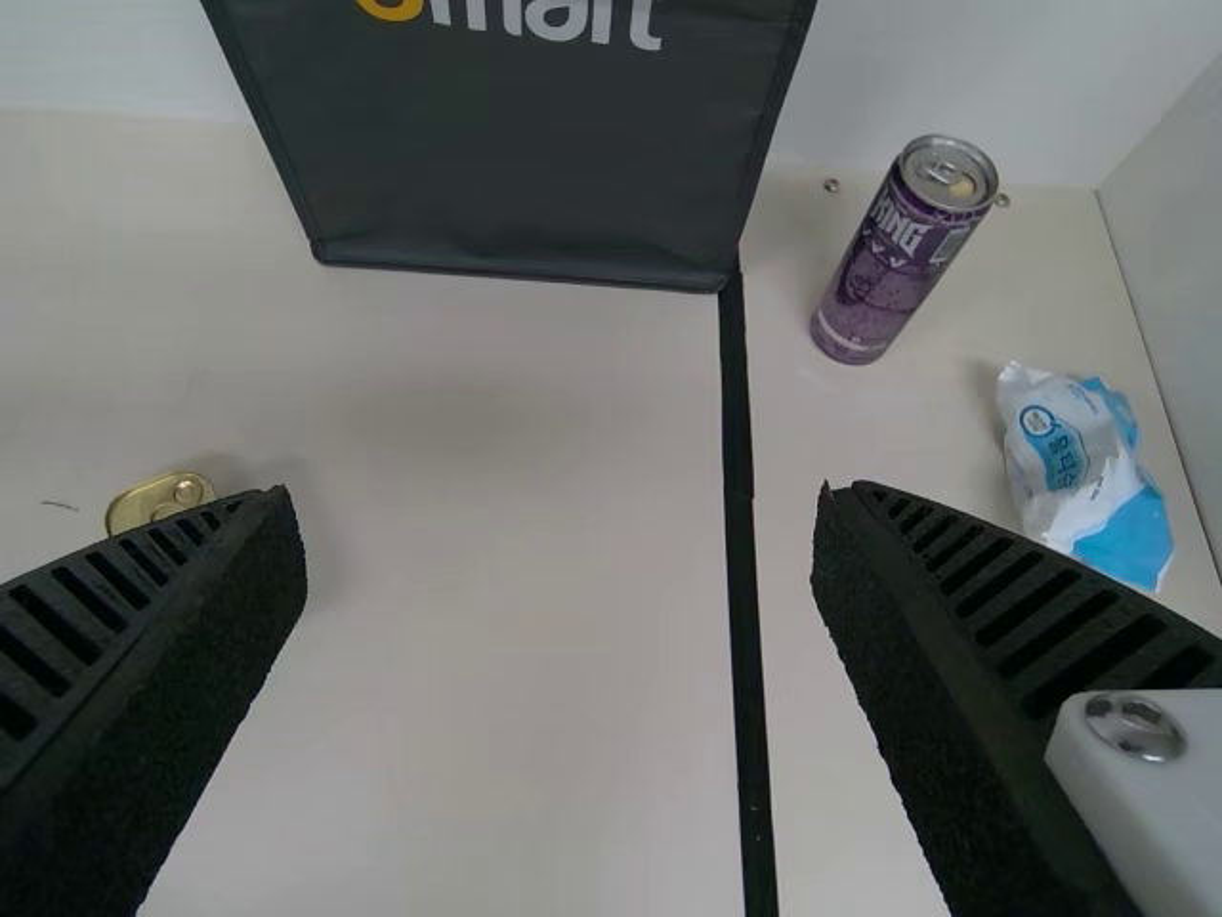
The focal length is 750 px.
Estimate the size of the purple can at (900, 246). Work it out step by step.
Physical size ≈ 15.4 cm
Edge pixels: (828, 355), (969, 143)
Apparent size = √((969 - 828)² + (355 - 143)²) = 255 px
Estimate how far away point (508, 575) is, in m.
0.444
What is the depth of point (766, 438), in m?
0.496
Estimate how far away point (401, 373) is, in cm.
49.6
